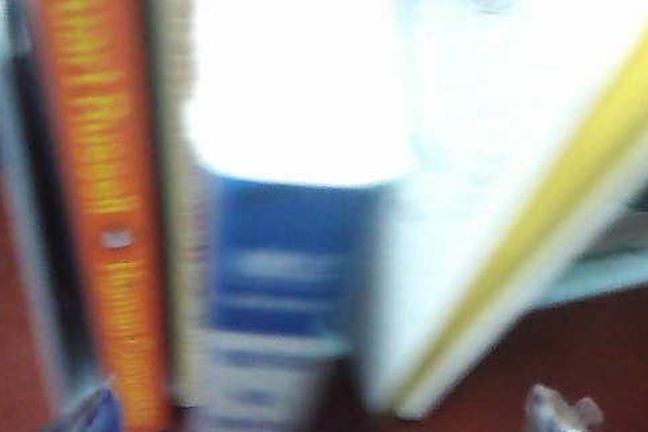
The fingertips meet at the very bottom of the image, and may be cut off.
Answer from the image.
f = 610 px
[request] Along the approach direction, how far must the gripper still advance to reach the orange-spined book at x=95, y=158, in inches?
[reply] about 2.7 in
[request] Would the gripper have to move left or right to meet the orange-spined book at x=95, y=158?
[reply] left
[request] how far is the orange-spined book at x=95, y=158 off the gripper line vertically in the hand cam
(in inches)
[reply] 0.3 in up
